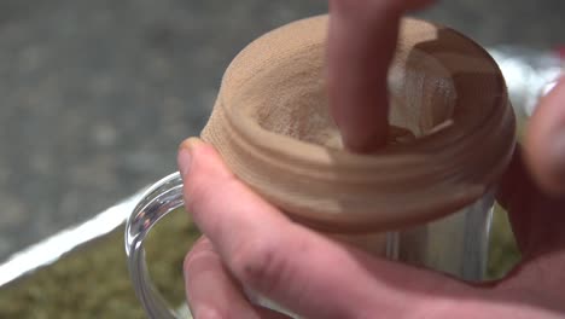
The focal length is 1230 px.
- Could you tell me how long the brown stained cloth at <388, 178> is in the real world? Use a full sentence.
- The maximum extent of the brown stained cloth at <388, 178> is roughly 85 mm.
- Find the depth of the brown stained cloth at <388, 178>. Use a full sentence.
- The distance between the camera and the brown stained cloth at <388, 178> comes out to 323 mm.
